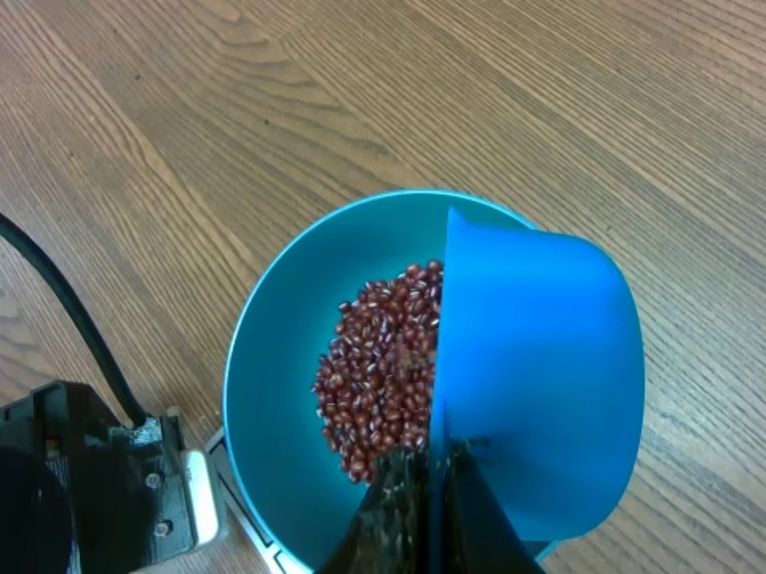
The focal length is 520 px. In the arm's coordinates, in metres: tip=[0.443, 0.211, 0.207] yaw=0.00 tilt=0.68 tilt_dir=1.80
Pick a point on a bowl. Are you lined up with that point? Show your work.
Bowl: pixel (385, 231)
Going straight down, the gripper lands at: (509, 430)
Offset right in the image ≈ -0.054 m
Offset up in the image ≈ 0.096 m
Image right, in the arm's axes = (cos(yaw), sin(yaw)) = (cos(0.00), sin(0.00)) = (1.000, 0.000)
Image up, in the arm's axes = (-sin(yaw), cos(yaw)) = (0.000, 1.000)
Move = offset right × image right + offset up × image up = -0.054 × (1.000, 0.000) + 0.096 × (0.000, 1.000) = (-0.054, 0.096) m
Target = tip + move = (0.443, 0.211) + (-0.054, 0.096) = (0.389, 0.307) m
Length of the move = √((-0.054)² + 0.096²) = 0.110 m
Lined up (within 0.02 m)? 0.110 ≥ 0.02, so no
